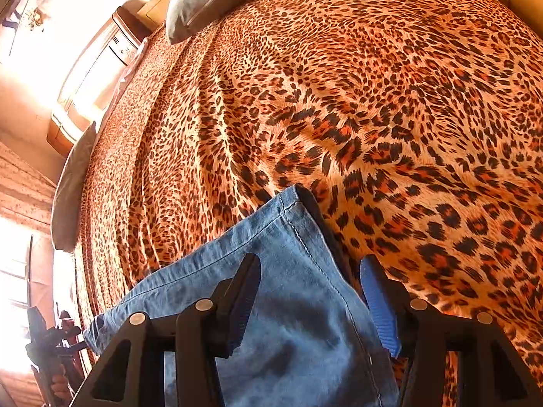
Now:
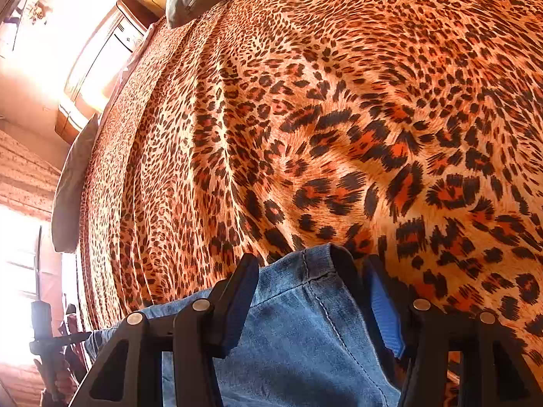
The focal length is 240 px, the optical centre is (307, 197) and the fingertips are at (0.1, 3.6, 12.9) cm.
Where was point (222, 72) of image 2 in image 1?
[220, 84]
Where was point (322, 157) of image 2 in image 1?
[294, 139]
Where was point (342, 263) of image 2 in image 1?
[305, 199]
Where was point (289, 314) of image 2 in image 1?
[272, 245]
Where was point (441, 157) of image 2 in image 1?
[374, 132]
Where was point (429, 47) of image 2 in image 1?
[373, 60]
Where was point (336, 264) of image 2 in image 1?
[300, 196]
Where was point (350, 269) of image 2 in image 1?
[314, 205]
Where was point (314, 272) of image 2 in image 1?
[286, 204]
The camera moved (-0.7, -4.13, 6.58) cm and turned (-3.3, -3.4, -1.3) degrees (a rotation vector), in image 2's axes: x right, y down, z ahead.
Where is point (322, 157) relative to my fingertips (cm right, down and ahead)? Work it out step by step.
Match in image 1: (294, 139)
Lens distortion: small
Corrected for the turn = (294, 139) rotated by (3.3, 3.4, 1.3) degrees = (310, 124)
Parallax in y = 124 - 157 = -33 px
Pixels from centre = 124 - 197 = -73 px
Depth = (focal length · move down - pixels from centre · move ahead) / parallax = (240 · (-4.13) - (-73) · 6.58) / (-33) = (-991.2 - (-480.34)) / (-33) = -510.86 / (-33) = 15.5 cm
Right of the camera = (x - centre x) · depth / focal length = (322 - 307) · 15.5 / 240 = 1.0 cm
Down from the camera = (y - centre y) · depth / focal length = (157 - 197) · 15.5 / 240 = -2.6 cm
From the fingertips = (right, down, depth) - fingertips = (1.0, -2.6, 15.5) - (0.1, 3.6, 12.9) = (0.9, -6.2, 2.6) cm
Between the fingers? no
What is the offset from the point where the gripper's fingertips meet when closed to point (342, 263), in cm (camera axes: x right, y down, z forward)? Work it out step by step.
Match in image 1: (305, 199)
Lens distortion: small
Corrected for the turn = (305, 199) rotated by (3.3, 3.4, 1.3) degrees = (319, 185)
Parallax in y = 185 - 263 = -78 px
Pixels from centre = 185 - 197 = -12 px
Depth = (focal length · move down - pixels from centre · move ahead) / parallax = (240 · (-4.13) - (-12) · 6.58) / (-78) = (-991.2 - (-78.96)) / (-78) = -912.24 / (-78) = 11.7 cm
Right of the camera = (x - centre x) · depth / focal length = (342 - 307) · 11.7 / 240 = 1.7 cm
Down from the camera = (y - centre y) · depth / focal length = (263 - 197) · 11.7 / 240 = 3.2 cm
From the fingertips = (right, down, depth) - fingertips = (1.7, 3.2, 11.7) - (0.1, 3.6, 12.9) = (1.6, -0.4, -1.2) cm
Between the fingers? yes
